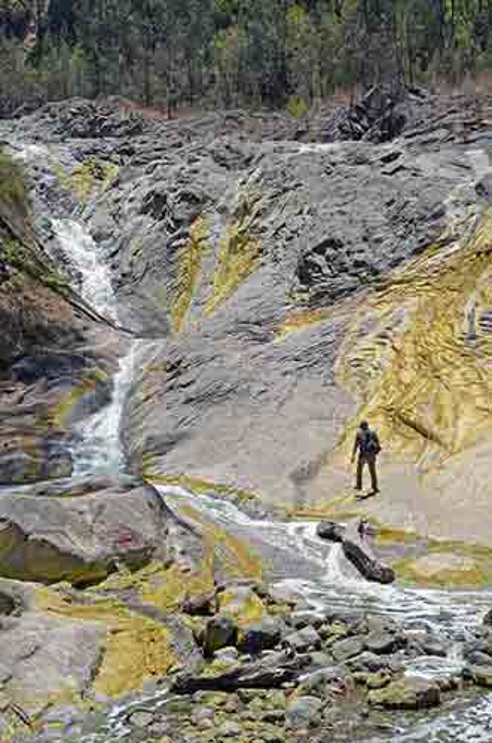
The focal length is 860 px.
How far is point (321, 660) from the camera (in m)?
13.648
